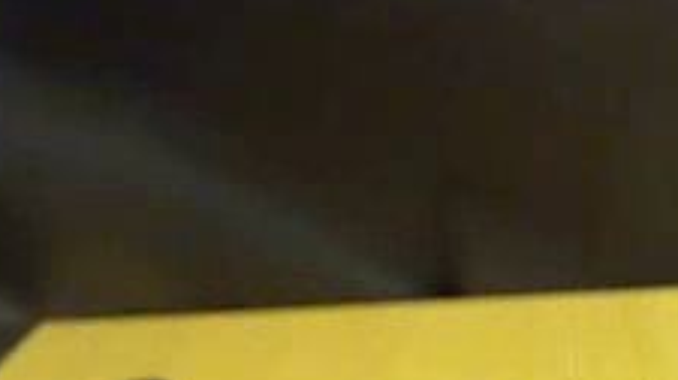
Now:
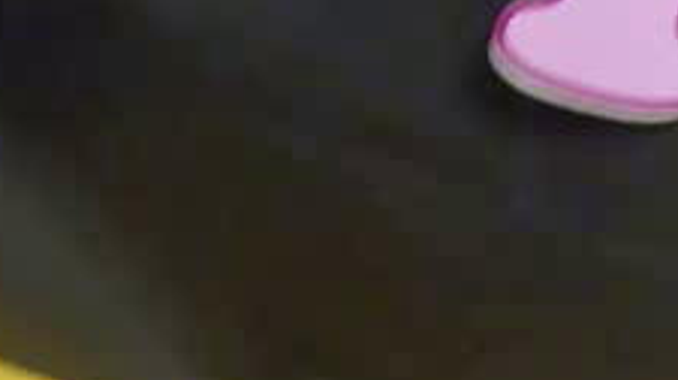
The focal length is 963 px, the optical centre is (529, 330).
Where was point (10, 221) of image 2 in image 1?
[142, 166]
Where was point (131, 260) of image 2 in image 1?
[276, 159]
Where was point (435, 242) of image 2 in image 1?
[559, 47]
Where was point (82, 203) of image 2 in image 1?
[210, 121]
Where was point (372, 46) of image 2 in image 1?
out of view
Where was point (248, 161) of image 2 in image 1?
[360, 27]
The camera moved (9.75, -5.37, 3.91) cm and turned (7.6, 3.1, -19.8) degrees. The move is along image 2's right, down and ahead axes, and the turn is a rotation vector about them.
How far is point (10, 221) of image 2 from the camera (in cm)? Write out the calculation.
Match in image 1: (142, 166)
Lens distortion: too large to triangulate
Depth ≈ 58.7 cm
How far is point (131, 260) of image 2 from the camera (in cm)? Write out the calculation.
Match in image 1: (276, 159)
Lens distortion: too large to triangulate
Depth ≈ 59.7 cm
